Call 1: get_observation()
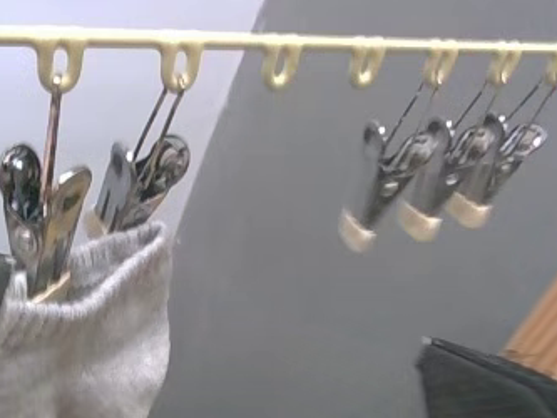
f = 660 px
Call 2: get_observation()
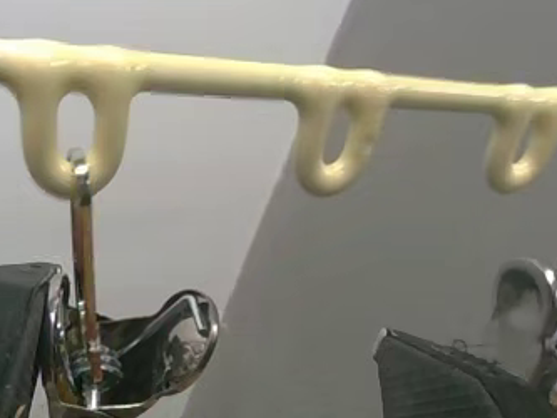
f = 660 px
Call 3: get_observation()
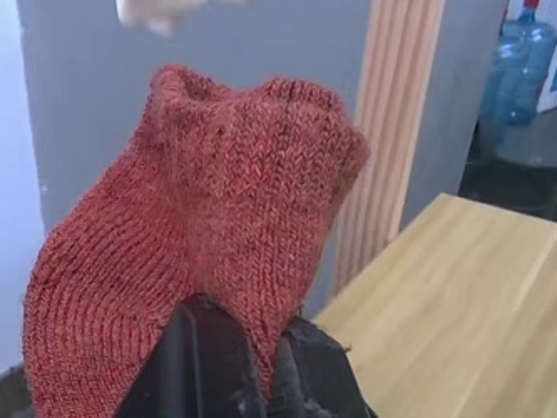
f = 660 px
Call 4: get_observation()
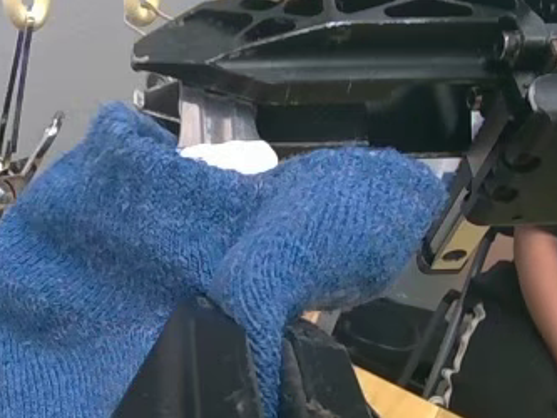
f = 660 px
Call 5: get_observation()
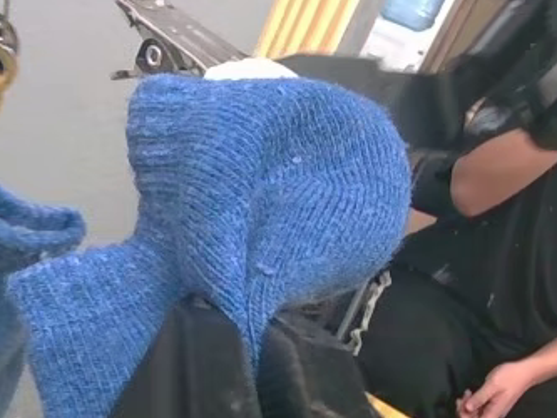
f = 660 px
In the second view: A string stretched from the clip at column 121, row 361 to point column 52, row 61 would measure 4.5cm.
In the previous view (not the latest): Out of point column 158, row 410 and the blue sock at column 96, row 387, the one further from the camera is the blue sock at column 96, row 387.
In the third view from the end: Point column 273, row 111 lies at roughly 9.3cm from the camera.
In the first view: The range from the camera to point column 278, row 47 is 21.9cm.
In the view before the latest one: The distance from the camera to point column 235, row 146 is 12.0cm.
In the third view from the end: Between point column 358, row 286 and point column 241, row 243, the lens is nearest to point column 241, row 243.
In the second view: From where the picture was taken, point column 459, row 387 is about 8.5cm away.
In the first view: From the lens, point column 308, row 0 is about 96.0cm away.
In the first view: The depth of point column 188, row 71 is 20.7cm.
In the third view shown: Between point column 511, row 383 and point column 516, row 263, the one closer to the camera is point column 511, row 383.
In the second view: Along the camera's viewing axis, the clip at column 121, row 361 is 9.7cm out.
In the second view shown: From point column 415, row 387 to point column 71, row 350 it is 5.0cm.
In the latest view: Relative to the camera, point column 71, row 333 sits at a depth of 9.1cm.
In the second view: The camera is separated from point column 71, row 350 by 9.0cm.
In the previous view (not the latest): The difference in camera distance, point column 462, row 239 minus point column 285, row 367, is 8.0cm.
